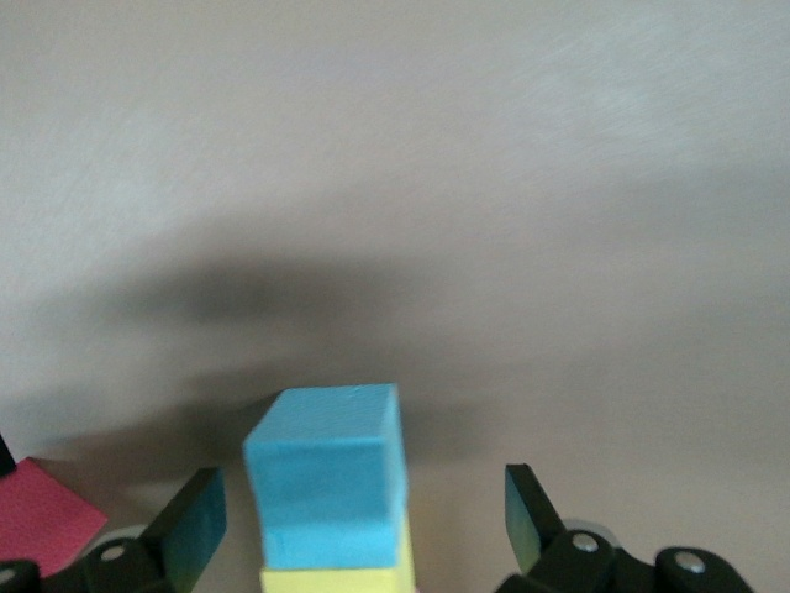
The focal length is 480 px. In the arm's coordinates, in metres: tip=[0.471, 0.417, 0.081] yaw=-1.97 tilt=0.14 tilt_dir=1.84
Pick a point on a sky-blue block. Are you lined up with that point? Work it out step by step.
Sky-blue block: pixel (327, 475)
Going straight down, the gripper lands at: (372, 453)
Gap right in the image ~ -0.017 m
Gap up in the image ~ -0.009 m
Image right, in the arm's axes = (cos(yaw), sin(yaw)) = (cos(-1.97), sin(-1.97)) = (-0.389, -0.921)
Image up, in the arm's axes = (-sin(yaw), cos(yaw)) = (0.921, -0.389)
Move = gap right * image right + gap up * image up = -0.017 * (-0.389, -0.921) + (-0.009) * (0.921, -0.389) = (-0.002, 0.019) m
Target = tip + move = (0.471, 0.417) + (-0.002, 0.019) = (0.469, 0.436) m
Length of the move = sqrt((-0.002)**2 + 0.019**2) = 0.019 m
Lined up (within 0.02 m)? 0.019 < 0.02, so yes
